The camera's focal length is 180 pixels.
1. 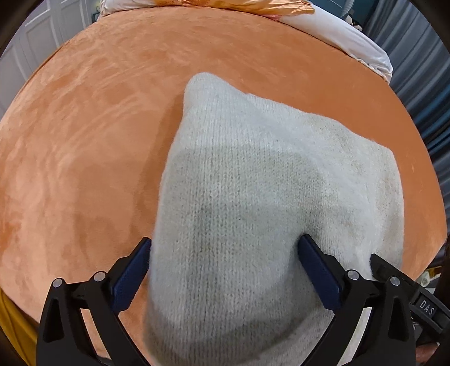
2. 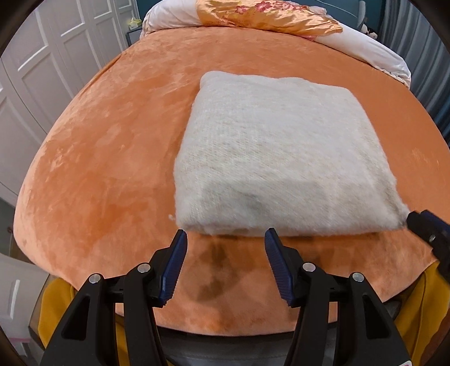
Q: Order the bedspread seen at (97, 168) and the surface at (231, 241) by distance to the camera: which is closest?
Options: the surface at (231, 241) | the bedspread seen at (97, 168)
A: the surface at (231, 241)
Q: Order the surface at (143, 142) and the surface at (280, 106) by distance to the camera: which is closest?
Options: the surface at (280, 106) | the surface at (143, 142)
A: the surface at (280, 106)
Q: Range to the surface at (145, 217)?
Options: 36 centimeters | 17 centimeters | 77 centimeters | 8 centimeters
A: 17 centimeters
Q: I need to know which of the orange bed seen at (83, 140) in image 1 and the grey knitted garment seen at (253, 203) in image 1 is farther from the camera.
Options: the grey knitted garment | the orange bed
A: the orange bed
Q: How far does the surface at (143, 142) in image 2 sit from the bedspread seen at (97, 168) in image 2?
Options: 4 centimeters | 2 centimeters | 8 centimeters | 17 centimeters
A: 8 centimeters
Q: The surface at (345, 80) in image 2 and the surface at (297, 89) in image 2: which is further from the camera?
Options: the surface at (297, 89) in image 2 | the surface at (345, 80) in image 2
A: the surface at (345, 80) in image 2
